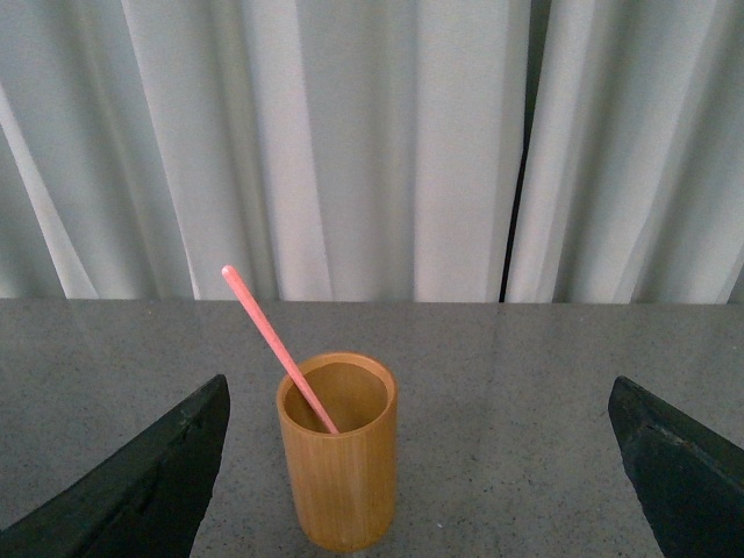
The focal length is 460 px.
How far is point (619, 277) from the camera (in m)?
0.62
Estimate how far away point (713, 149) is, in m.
0.56
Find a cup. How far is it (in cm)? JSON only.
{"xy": [342, 473], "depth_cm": 29.2}
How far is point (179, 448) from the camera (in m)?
0.08
